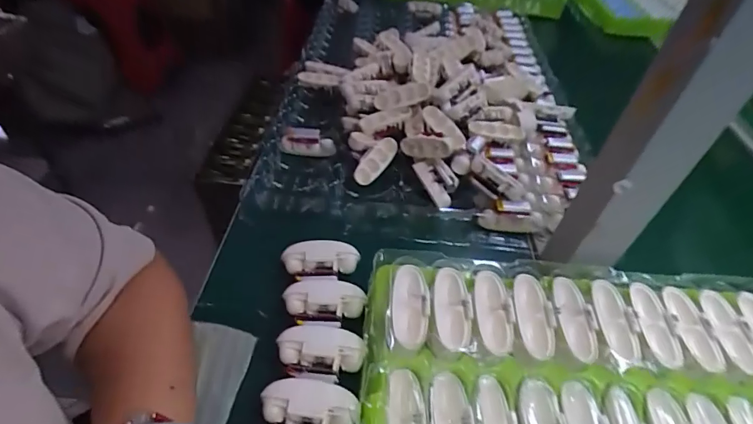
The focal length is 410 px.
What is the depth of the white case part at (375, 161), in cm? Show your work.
Edge pixels: (395, 140), (356, 181)
True span ≈ 6.2 cm
Span in the image = √((395 - 356)² + (181 - 140)²) = 57 px
Depth = focal length · true span / span in the image = 410 · 6.2 / 57 = 44.6 cm
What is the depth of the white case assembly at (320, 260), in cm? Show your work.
Edge pixels: (280, 258), (360, 255)
True span ≈ 7.1 cm
Span in the image = √((360 - 280)² + (258 - 255)²) = 80 px
Depth = focal length · true span / span in the image = 410 · 7.1 / 80 = 36.4 cm
